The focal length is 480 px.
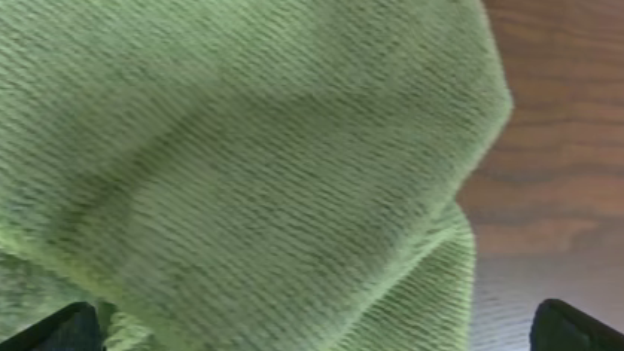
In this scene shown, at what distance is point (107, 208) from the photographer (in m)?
0.10

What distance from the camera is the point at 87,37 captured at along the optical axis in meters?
0.10

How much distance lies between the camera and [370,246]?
10.8 cm

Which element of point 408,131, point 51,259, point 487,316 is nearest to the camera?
point 51,259

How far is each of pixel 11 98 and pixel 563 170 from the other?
0.26 meters

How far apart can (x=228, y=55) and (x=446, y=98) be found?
54 millimetres

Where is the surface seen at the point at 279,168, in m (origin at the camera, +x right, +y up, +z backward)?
(-0.007, 0.002, -0.109)

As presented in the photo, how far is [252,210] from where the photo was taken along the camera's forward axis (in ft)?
0.34

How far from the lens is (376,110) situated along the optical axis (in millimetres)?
117

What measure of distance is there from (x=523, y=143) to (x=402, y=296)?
14.9 cm

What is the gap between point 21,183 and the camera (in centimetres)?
9.3

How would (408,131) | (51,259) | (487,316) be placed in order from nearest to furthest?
(51,259), (408,131), (487,316)

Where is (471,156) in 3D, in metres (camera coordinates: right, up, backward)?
(0.039, 0.005, -0.119)

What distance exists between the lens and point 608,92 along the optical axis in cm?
27.0

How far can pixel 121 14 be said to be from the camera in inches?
4.24

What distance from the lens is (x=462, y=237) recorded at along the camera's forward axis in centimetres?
13.6

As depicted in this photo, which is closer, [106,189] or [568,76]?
[106,189]

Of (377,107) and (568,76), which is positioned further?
(568,76)

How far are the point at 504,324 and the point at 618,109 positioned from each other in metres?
0.14

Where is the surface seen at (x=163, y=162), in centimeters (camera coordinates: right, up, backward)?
(-3.3, 0.3, -10.7)

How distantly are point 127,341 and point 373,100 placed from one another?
0.08 metres
